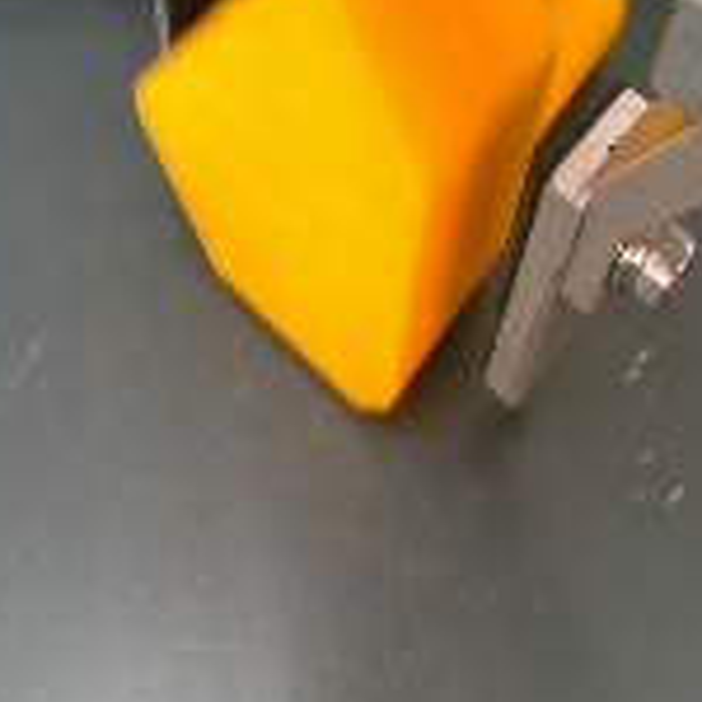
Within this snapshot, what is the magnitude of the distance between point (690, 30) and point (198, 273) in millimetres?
100

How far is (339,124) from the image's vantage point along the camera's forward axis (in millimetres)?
105

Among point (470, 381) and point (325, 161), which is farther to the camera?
point (470, 381)

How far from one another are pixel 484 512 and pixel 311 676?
0.127ft

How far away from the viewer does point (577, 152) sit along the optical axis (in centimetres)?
10.7

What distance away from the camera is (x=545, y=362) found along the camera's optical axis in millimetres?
130

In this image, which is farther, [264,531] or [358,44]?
[264,531]

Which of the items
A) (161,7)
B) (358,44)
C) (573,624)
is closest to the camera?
(358,44)

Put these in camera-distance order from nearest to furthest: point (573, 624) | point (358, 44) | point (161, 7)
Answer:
point (358, 44), point (573, 624), point (161, 7)

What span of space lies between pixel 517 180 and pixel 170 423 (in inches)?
2.92

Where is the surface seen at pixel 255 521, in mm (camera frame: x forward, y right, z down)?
(134, -18, 23)

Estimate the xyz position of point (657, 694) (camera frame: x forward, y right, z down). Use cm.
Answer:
(12.6, 5.0, 4.3)

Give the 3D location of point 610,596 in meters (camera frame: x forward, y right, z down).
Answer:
(0.132, 0.045, 0.032)

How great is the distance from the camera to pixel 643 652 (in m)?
0.129

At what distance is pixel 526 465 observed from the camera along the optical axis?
0.142m

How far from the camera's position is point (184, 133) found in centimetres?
13.1

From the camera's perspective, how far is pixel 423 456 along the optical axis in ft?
0.464

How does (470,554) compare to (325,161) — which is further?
(470,554)

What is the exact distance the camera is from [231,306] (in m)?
0.153

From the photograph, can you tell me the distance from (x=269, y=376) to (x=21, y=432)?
0.162 ft

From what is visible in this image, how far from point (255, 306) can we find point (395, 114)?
0.056 metres

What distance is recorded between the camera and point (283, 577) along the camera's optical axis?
13.1 centimetres

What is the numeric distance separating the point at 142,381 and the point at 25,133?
2.48 inches
